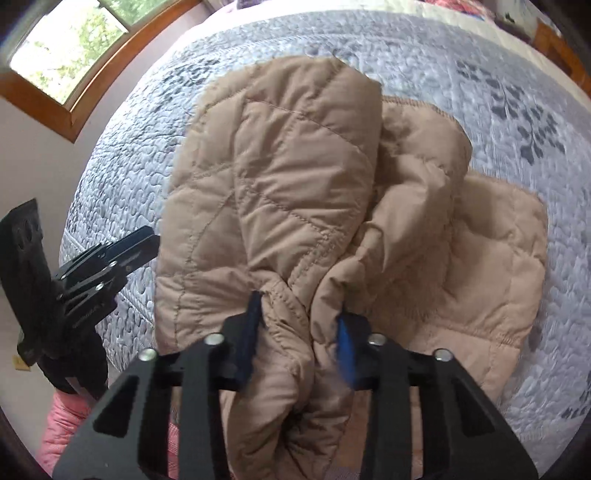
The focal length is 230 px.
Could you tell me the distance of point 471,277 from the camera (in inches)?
4.34

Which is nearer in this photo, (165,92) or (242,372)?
(242,372)

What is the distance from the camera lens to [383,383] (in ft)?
0.171

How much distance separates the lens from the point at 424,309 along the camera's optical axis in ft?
0.384

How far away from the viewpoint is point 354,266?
93 millimetres

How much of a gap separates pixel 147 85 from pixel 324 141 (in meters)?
0.701

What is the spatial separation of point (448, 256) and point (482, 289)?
33 mm

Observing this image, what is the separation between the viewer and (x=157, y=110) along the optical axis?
0.355 m

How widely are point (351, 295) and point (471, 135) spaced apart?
0.215 metres

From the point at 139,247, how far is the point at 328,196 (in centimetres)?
17.2

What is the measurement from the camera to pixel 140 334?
0.825 feet

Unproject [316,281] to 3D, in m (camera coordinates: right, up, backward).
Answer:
(0.009, -0.016, -0.097)

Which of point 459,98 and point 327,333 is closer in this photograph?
point 327,333

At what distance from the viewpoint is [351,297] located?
0.099 metres

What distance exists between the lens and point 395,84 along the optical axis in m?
0.200

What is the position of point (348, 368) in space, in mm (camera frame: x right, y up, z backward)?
(19, -45, -71)

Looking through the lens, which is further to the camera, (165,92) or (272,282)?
(165,92)

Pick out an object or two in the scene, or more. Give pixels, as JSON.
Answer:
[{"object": "pink sleeve", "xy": [63, 425]}, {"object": "jacket", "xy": [281, 177]}, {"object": "window", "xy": [67, 48]}]
